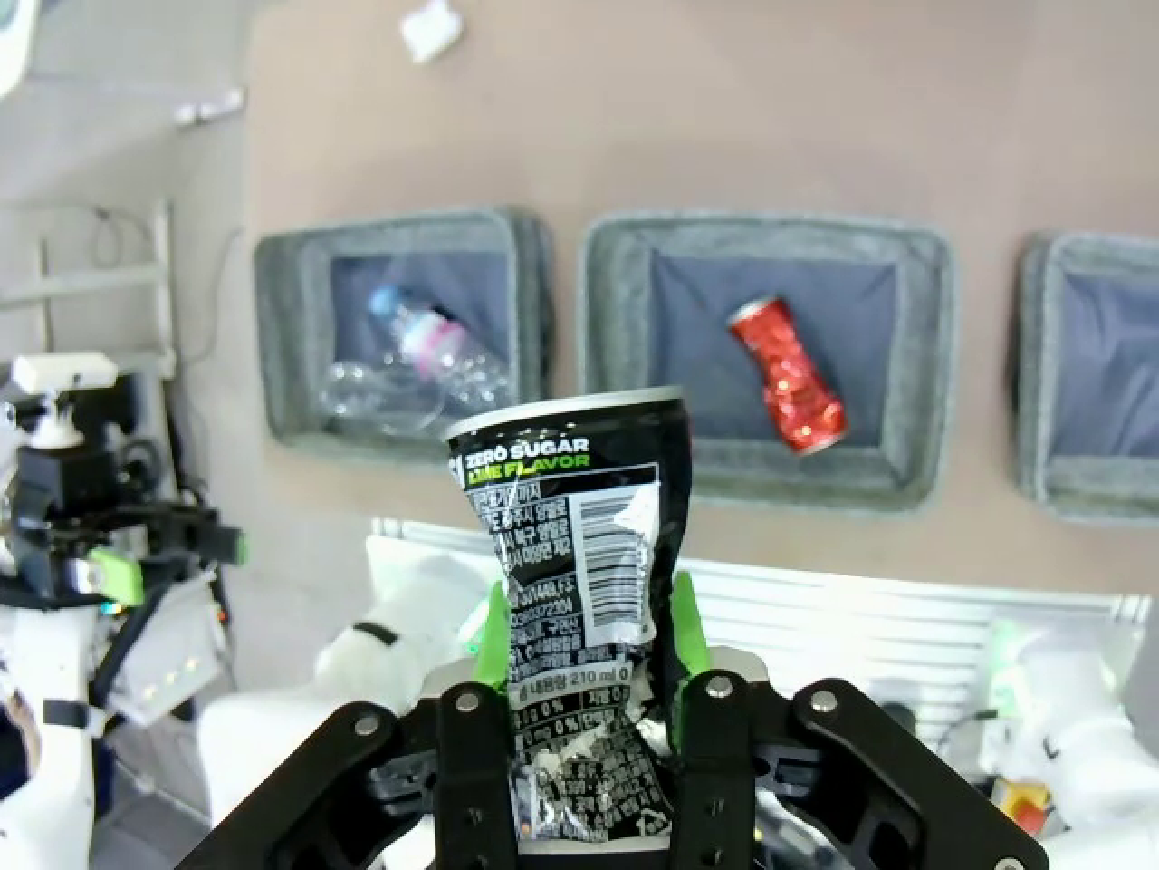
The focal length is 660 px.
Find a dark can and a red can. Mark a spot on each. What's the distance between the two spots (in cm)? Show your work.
Dark can: pixel (576, 484), depth ≈ 11.0 cm
Red can: pixel (806, 412), depth ≈ 49.9 cm
Gap across the image ≈ 18.5 cm
Depth gap = 49.9 - 11.0 = 38.9 cm
Total distance = √(gap across the image² + depth gap²) = √(18.5² + 38.9²) = 43.1 cm
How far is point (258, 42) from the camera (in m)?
0.61
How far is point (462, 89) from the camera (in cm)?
56.1
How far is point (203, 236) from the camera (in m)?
1.86
